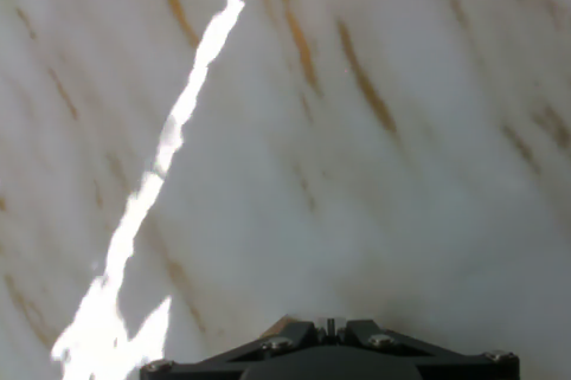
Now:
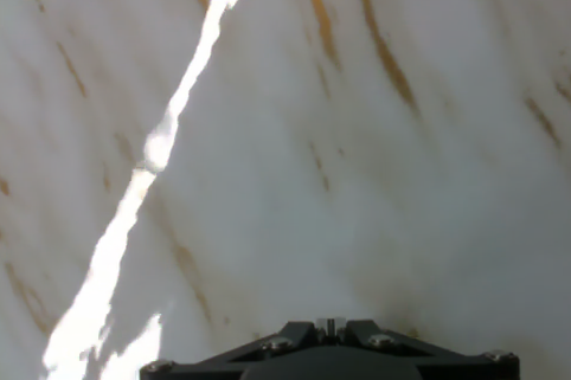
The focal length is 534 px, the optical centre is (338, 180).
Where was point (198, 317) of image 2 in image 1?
[190, 331]
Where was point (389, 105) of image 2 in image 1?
[371, 131]
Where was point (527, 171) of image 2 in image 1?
[503, 197]
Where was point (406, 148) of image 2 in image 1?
[388, 173]
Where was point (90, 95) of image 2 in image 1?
[83, 116]
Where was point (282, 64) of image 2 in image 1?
[268, 89]
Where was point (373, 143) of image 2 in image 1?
[356, 168]
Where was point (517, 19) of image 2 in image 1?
[494, 50]
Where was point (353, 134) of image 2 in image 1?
[337, 158]
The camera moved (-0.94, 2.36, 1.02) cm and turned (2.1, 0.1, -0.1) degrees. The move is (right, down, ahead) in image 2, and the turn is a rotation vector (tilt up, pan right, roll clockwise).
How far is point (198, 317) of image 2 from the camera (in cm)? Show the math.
Match in image 1: (190, 331)
Lens distortion: small
Corrected for the turn = (190, 331) rotated by (-2.1, -0.1, 0.1) degrees = (187, 352)
Parallax in y = 352 − 317 = 35 px
Pixels from centre = 352 − 180 = 172 px
Depth = (focal length × move down − pixels from centre × move ahead) / parallax = (534 × 2.36 − 172 × 1.02) / 35 = (1260.24 − 175.44) / 35 = 1084.8 / 35 = 31.0 cm
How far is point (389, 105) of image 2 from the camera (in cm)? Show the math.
Match in image 1: (371, 131)
Lens distortion: small
Corrected for the turn = (371, 131) rotated by (-2.1, -0.1, 0.1) degrees = (370, 151)
Parallax in y = 151 − 105 = 46 px
Pixels from centre = 151 − 180 = -29 px
Depth = (focal length × move down − pixels from centre × move ahead) / parallax = (534 × 2.36 − (-29) × 1.02) / 46 = (1260.24 − (-29.58)) / 46 = 1289.82 / 46 = 28.0 cm
